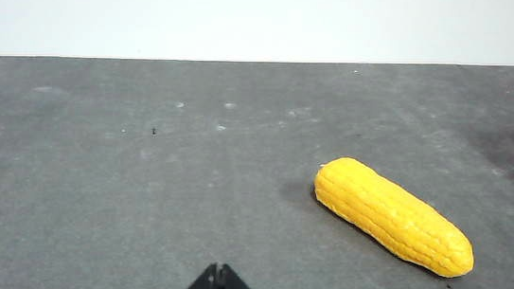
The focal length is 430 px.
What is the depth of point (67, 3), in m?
0.666
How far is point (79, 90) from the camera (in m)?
0.583
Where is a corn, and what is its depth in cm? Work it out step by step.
Position in the image: (397, 219)
Edge pixels: (321, 169), (471, 269)
Size in pixels = sqrt((471 - 321)**2 + (269 - 169)**2) = 180 px
True size ~ 13.0 cm
Distance from the camera = focal length * true size / size in pixels = 430 * 13.0 / 180 = 31.1 cm
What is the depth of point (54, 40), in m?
0.694
